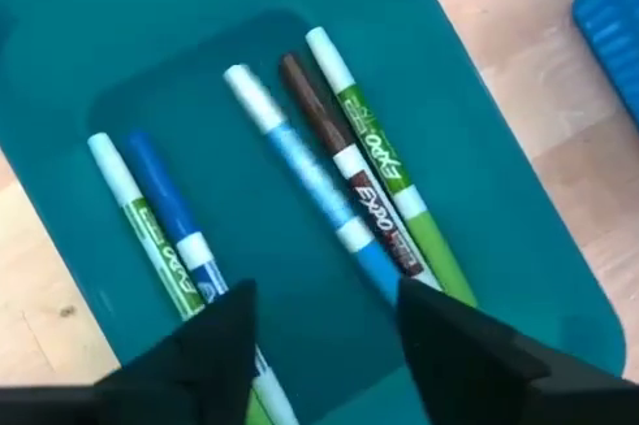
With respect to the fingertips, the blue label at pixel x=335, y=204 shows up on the right side of the frame.
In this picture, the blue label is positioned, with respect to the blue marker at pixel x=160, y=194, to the right.
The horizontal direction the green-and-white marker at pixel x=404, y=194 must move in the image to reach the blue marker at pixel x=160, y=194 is left.
